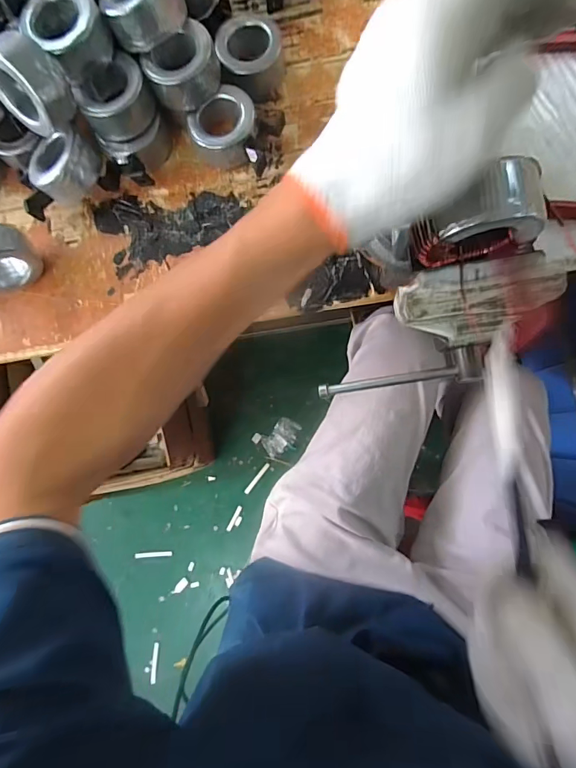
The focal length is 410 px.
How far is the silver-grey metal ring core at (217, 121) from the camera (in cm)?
41.6
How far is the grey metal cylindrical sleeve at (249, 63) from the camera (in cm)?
42.1
